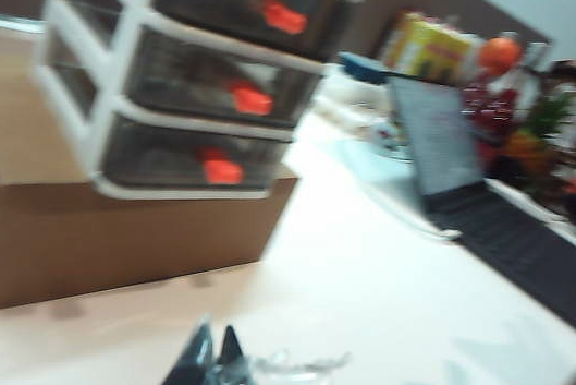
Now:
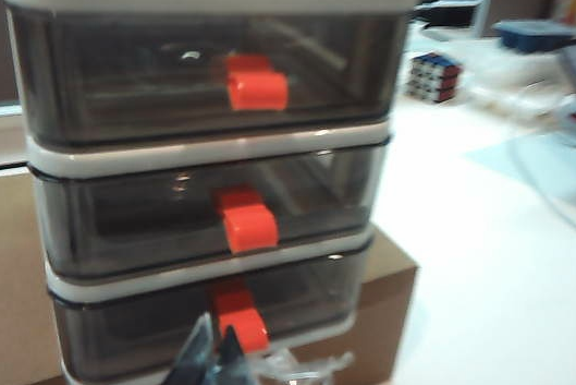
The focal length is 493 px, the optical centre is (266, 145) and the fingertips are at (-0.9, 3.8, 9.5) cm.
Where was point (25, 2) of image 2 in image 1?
out of view
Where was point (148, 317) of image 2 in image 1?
[166, 149]
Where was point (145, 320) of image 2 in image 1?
[164, 149]
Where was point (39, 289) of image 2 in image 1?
[49, 132]
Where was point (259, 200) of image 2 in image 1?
[252, 89]
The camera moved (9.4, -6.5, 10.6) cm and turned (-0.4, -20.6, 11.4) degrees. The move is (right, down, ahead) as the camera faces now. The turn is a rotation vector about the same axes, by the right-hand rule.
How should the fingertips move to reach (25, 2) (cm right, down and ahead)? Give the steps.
In image 1: out of view, so can't triangulate
Depth ≈ 12.9 cm
Right of the camera = (x - centre x) * depth / focal length = (25 - 266) * 12.9 / 493 = -6.3 cm
Down from the camera = (y - centre y) * depth / focal length = (2 - 145) * 12.9 / 493 = -3.7 cm
From the fingertips = (right, down, depth) - fingertips = (-6.3, -3.7, 12.9) - (-0.9, 3.8, 9.5) = (-5.4, -7.5, 3.4) cm
Would the fingertips close on that exact spot? no
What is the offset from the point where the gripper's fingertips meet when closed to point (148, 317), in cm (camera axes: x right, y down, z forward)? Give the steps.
In image 1: (166, 149)
Lens distortion: small
With the camera's turn undone = (166, 149) rotated by (0.4, 20.6, -11.4) degrees = (347, 147)
Parallax in x = 347 - 148 = 199 px
Pixels from centre = 347 - 266 = 81 px
Depth = (focal length * move right - pixels from centre * move ahead) / parallax = (493 * 9.4 - 81 * 10.6) / 199 = (4634.2 - 858.6) / 199 = 3775.6 / 199 = 19.0 cm
Right of the camera = (x - centre x) * depth / focal length = (148 - 266) * 19.0 / 493 = -4.5 cm
Down from the camera = (y - centre y) * depth / focal length = (317 - 145) * 19.0 / 493 = 6.6 cm
From the fingertips = (right, down, depth) - fingertips = (-4.5, 6.6, 19.0) - (-0.9, 3.8, 9.5) = (-3.6, 2.8, 9.5) cm
Would the fingertips close on that exact spot? no
